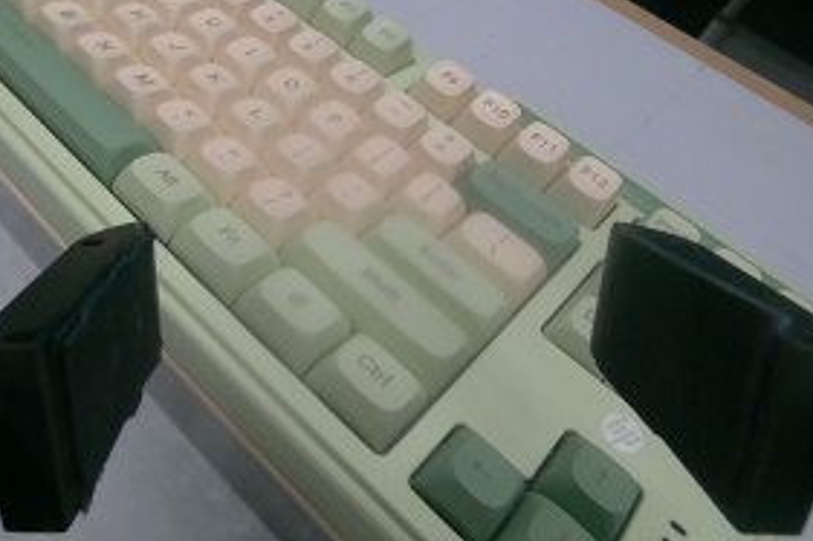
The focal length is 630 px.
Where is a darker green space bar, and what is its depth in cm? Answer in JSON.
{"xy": [94, 128], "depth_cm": 16.3}
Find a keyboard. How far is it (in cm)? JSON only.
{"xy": [183, 91], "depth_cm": 18.8}
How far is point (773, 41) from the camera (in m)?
1.376
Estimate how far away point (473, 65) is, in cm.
30.3
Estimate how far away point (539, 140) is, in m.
0.197
